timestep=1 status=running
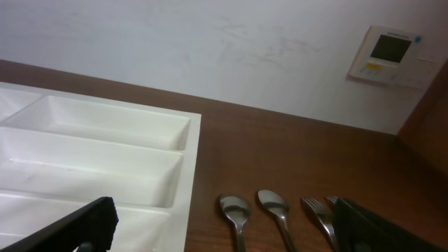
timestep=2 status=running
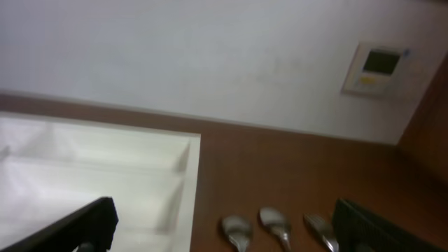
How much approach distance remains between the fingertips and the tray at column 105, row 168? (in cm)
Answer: 19.2
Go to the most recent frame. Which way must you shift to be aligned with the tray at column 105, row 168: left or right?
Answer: left
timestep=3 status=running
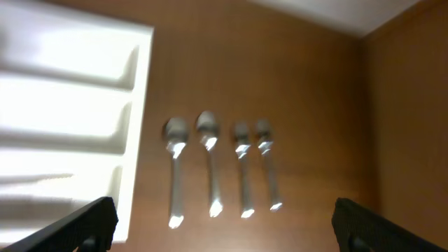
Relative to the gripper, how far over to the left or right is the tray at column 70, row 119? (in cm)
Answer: 24.1 left
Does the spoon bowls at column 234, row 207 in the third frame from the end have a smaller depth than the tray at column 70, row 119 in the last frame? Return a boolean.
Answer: True
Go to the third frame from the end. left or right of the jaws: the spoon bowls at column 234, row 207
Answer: right
